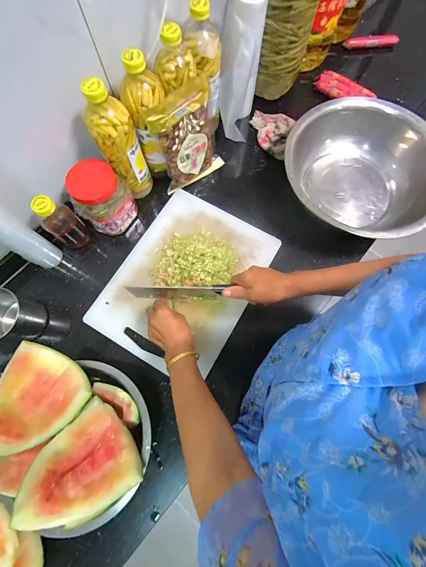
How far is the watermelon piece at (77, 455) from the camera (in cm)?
41.2
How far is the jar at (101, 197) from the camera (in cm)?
57.4
